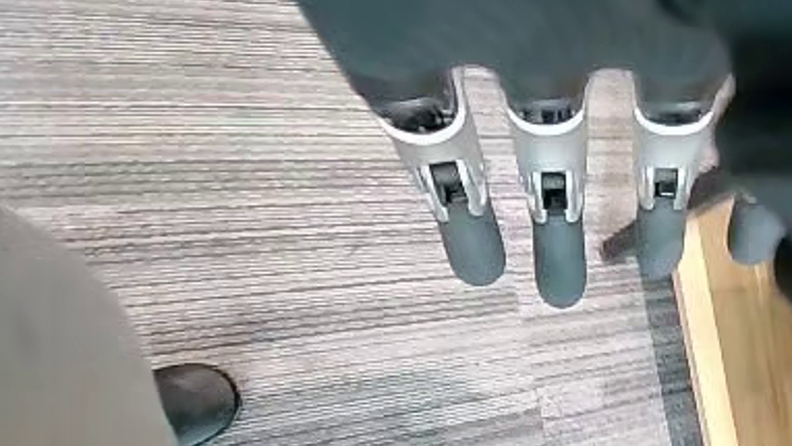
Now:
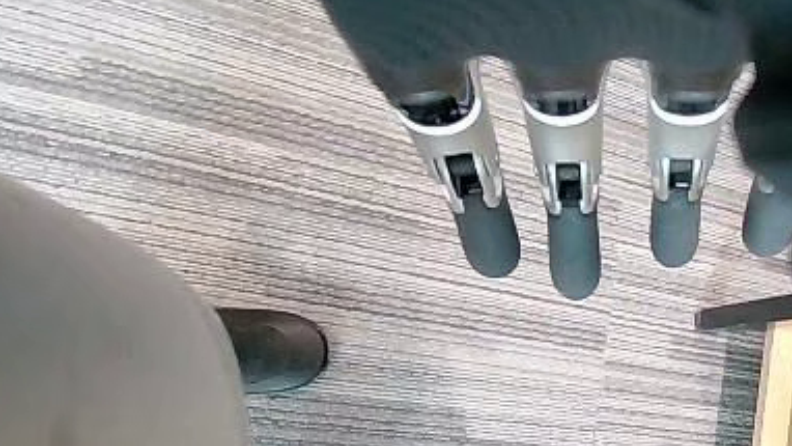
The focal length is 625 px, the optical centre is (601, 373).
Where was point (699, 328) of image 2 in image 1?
[607, 260]
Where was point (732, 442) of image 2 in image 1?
[673, 359]
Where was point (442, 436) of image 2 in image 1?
[385, 439]
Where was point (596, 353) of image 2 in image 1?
[511, 314]
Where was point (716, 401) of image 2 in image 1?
[645, 325]
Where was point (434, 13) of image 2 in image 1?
on the gripper
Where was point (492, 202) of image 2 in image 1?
moved
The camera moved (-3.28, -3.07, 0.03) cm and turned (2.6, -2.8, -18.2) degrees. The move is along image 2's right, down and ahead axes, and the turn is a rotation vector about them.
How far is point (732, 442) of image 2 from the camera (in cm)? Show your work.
Same point in image 1: (673, 359)
Lens distortion: small
With the camera's turn undone = (673, 359) rotated by (-2.6, 2.8, 18.2) degrees = (700, 415)
Shift in x = 700 − 732 = -32 px
Pixels from centre = 700 − 601 = 99 px
Depth = (focal length × move right − pixels from centre × move ahead) / shift = (625 × (-3.28) − 99 × 0.03) / (-32) = (-2050 − 2.97) / (-32) = -2052.97 / (-32) = 64.2 cm
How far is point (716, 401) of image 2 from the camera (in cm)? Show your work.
Same point in image 1: (645, 325)
Lens distortion: small
With the camera's turn undone = (645, 325) rotated by (-2.6, 2.8, 18.2) degrees = (684, 374)
Shift in x = 684 − 716 = -32 px
Pixels from centre = 684 − 601 = 83 px
Depth = (focal length × move right − pixels from centre × move ahead) / shift = (625 × (-3.28) − 83 × 0.03) / (-32) = (-2050 − 2.49) / (-32) = -2052.49 / (-32) = 64.1 cm
